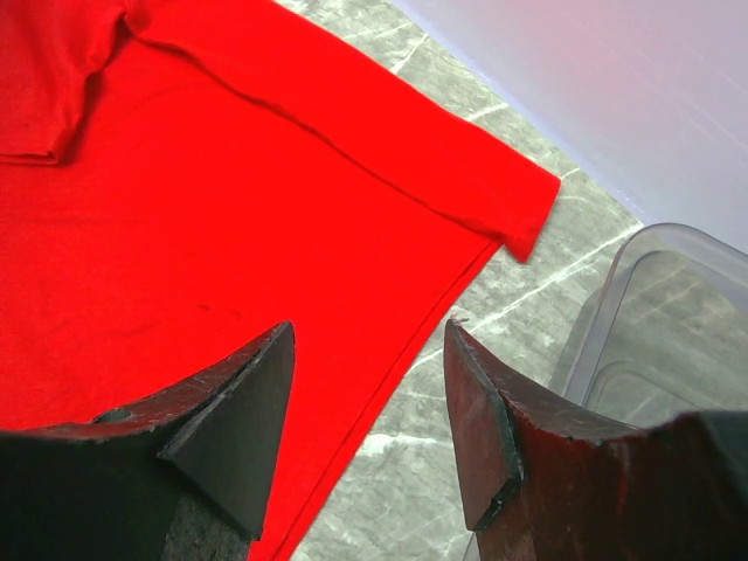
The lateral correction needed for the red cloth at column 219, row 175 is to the left.
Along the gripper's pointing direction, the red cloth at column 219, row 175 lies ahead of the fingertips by 20 centimetres.
